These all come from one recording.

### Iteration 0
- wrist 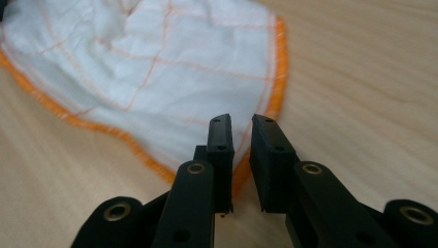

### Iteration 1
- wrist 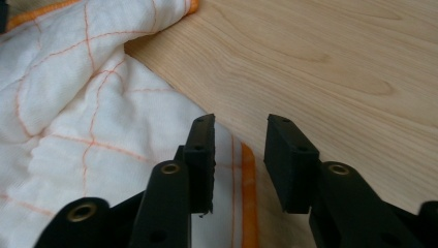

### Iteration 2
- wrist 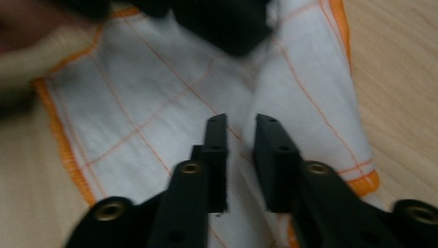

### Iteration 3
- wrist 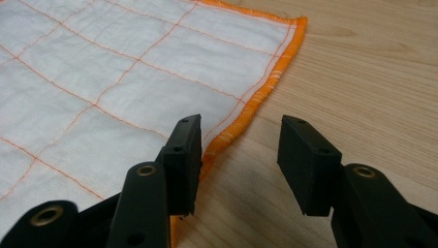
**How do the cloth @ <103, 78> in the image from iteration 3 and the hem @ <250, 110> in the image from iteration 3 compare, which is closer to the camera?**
The hem.

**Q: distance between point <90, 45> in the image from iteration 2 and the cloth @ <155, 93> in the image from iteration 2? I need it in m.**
Around 0.086m.

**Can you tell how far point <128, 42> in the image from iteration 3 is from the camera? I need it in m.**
Around 0.180m.

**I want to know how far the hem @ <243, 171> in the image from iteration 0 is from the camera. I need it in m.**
Around 0.113m.

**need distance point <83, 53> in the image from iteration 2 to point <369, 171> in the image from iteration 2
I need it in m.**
Around 0.213m.

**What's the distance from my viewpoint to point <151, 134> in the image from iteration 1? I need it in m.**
Around 0.122m.

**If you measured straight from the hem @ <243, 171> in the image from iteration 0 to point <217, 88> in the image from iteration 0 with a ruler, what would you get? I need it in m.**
Around 0.061m.

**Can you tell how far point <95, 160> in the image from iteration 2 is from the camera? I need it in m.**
Around 0.136m.

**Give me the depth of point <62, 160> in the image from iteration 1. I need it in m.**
Around 0.118m.

